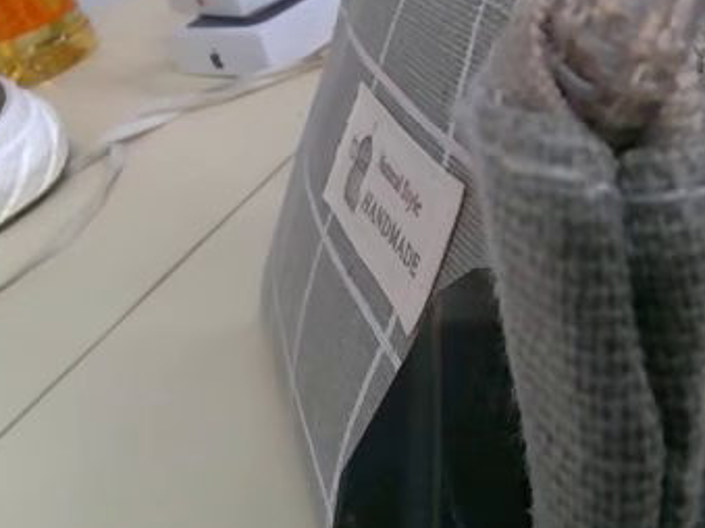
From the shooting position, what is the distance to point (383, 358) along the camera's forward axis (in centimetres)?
13.6

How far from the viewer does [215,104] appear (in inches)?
17.17

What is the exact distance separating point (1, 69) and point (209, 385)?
1.326ft

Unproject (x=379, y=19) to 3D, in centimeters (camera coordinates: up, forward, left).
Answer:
(4.7, 15.7, -0.5)

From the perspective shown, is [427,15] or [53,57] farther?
[53,57]

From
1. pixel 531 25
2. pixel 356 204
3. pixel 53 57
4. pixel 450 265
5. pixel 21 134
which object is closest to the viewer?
pixel 531 25

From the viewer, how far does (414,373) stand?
0.242 ft

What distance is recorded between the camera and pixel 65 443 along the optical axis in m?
0.240

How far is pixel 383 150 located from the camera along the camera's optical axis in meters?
0.145

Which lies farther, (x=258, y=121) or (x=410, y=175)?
(x=258, y=121)

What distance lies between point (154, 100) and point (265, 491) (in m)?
0.317

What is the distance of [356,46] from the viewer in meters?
0.168

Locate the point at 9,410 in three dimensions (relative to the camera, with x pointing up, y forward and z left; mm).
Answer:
(-44, 262, 103)

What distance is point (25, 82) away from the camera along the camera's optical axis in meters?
0.564

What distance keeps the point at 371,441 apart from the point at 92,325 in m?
0.237

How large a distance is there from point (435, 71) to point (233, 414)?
0.417 feet

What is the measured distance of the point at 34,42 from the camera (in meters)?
0.559

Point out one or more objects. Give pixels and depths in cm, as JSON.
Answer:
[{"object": "grid pouch", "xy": [398, 204], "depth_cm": 13.6}]
